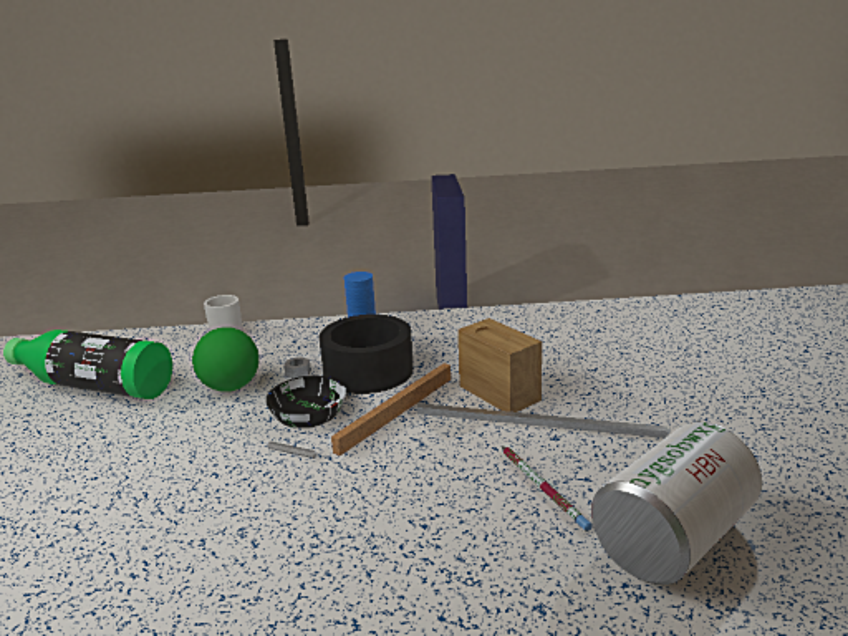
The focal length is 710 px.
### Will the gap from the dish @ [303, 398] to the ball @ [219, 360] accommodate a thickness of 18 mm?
yes

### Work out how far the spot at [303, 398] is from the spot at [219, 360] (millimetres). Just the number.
93

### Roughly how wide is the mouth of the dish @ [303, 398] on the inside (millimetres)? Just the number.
71

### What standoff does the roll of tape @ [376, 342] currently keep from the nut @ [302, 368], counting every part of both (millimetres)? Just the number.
16

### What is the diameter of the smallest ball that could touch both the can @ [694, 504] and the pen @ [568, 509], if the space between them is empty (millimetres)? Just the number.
20

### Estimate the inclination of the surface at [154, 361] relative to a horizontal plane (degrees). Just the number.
90

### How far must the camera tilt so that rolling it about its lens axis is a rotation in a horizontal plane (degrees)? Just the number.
67

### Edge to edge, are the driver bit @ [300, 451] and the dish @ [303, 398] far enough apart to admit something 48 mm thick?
no

